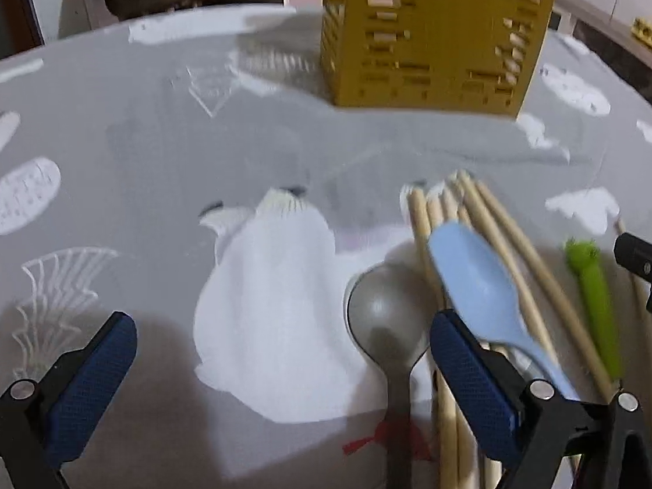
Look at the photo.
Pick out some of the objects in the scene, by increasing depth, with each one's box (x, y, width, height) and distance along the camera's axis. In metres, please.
blue spoon: [428, 222, 151, 178], 0.122 m
wooden chopstick: [456, 172, 103, 192], 0.163 m

